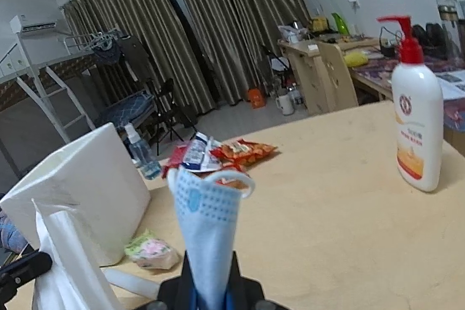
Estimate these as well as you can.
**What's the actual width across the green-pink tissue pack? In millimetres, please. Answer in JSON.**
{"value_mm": 42}

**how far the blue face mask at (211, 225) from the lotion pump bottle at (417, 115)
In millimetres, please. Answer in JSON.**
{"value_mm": 250}

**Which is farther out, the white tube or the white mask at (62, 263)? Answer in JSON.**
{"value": "white tube"}

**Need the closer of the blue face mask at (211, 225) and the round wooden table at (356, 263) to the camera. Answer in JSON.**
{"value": "blue face mask"}

